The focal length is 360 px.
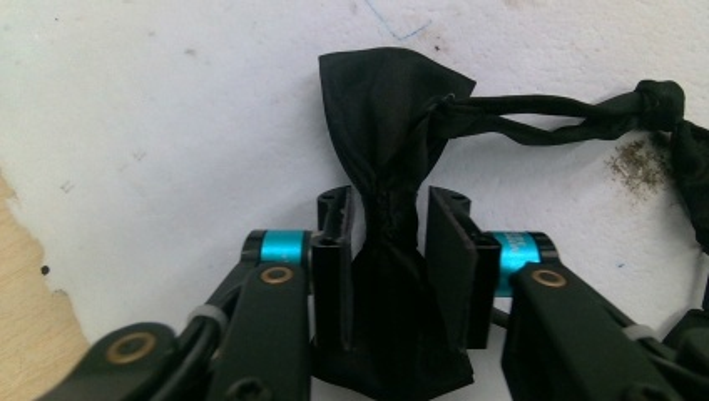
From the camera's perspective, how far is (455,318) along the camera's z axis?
0.077m

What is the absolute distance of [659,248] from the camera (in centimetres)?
11.2

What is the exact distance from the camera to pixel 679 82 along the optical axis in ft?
0.392

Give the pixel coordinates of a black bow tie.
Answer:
(393, 107)

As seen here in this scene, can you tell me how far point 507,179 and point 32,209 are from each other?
0.531 ft

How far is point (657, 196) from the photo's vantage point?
0.376 ft

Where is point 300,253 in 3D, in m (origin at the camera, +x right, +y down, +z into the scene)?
(-0.012, 0.011, 0.079)

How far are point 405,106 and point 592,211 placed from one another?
0.236 feet

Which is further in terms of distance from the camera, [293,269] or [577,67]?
[577,67]

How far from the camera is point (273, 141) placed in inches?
4.87

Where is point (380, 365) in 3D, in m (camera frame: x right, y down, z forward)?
(0.006, 0.041, 0.090)

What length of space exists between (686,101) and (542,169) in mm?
53

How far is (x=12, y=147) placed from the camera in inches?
5.05

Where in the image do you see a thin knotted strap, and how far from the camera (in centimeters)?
(569, 121), 11.7 centimeters

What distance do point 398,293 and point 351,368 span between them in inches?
0.87

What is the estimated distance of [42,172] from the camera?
0.414ft

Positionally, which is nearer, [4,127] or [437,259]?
[437,259]

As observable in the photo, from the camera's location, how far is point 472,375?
0.297 ft
